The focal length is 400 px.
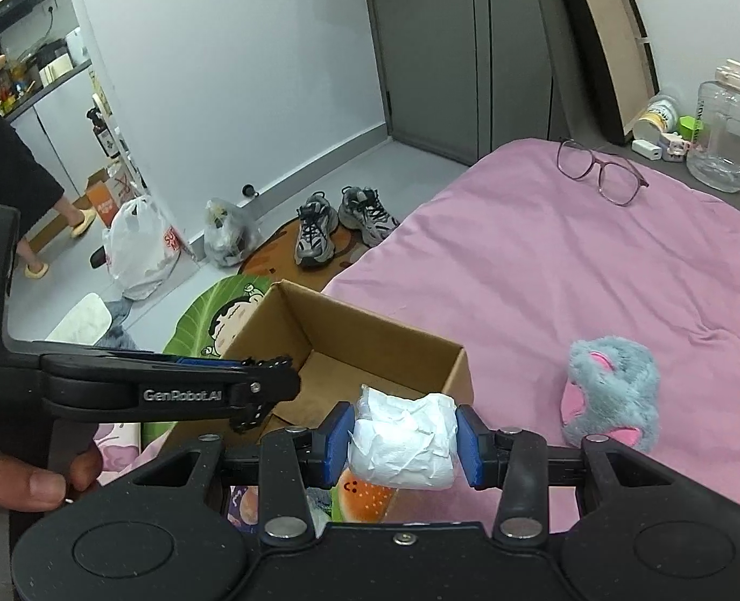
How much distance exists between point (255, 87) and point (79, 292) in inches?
41.82

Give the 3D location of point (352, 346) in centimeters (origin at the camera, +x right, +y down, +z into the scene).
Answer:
(-1.4, 3.6, 31.7)

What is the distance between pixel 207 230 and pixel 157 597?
124.8 cm

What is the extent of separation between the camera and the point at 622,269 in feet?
1.17

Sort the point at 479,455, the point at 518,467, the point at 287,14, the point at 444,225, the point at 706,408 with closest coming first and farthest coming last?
the point at 518,467 < the point at 479,455 < the point at 706,408 < the point at 444,225 < the point at 287,14

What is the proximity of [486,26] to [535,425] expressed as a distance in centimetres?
114.9

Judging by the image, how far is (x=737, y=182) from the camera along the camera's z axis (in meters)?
0.44

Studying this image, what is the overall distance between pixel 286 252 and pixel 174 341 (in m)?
0.43

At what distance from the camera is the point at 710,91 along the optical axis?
397mm

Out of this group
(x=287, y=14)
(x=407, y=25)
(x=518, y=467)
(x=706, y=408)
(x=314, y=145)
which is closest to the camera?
(x=518, y=467)

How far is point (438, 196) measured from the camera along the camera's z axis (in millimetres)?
497

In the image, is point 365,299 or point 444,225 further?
point 444,225

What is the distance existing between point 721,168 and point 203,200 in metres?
1.38

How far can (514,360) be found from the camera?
1.066ft

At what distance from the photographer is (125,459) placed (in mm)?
736

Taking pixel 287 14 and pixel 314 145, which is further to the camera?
pixel 314 145

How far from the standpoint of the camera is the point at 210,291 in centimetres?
115.6

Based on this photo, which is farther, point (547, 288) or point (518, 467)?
point (547, 288)

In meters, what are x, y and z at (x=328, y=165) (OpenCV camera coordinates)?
(-0.165, -0.512, 1.466)

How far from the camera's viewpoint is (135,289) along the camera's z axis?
1.19 m

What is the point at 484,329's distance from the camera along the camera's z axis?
0.35m

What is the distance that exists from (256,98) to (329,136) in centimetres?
34.2

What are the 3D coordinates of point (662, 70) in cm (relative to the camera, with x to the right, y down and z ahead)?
(68.4, -56.9, 65.4)
